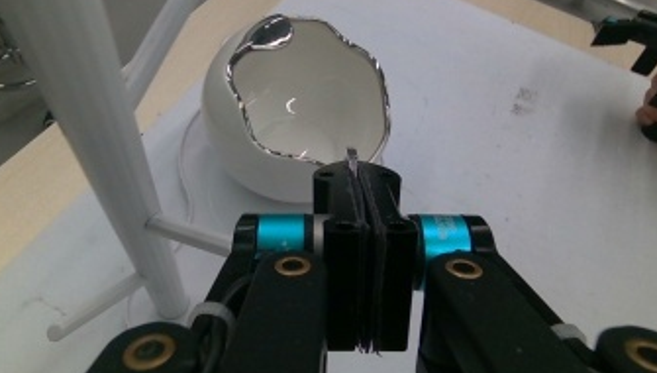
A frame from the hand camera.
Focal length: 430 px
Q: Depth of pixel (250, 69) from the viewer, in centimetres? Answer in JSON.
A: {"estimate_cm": 27.3}
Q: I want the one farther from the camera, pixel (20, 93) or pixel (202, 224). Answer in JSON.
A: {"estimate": "pixel (20, 93)"}
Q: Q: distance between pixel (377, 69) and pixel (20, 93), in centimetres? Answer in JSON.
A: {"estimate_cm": 114.4}
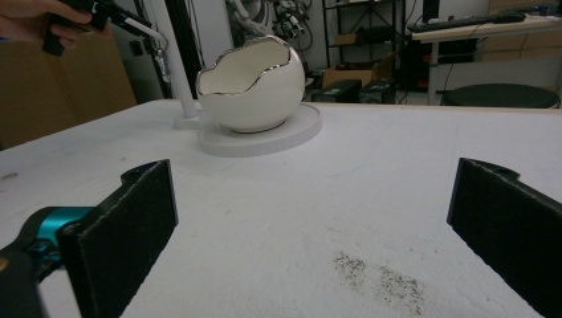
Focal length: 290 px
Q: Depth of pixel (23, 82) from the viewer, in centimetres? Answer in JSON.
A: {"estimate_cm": 126.0}
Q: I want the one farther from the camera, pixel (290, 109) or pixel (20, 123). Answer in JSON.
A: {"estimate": "pixel (20, 123)"}
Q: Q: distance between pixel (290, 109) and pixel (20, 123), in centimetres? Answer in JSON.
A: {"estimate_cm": 150.3}
